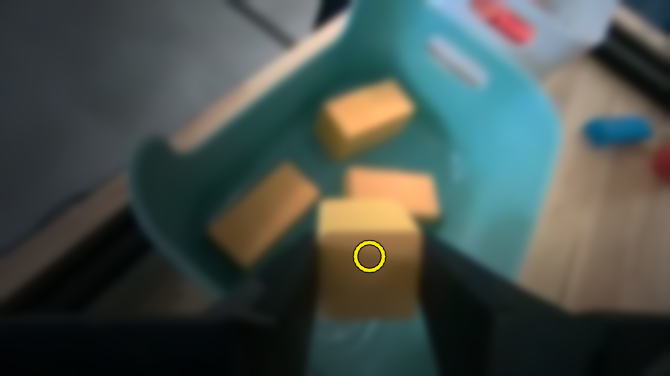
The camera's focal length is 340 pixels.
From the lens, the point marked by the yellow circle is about 9.4 cm away.
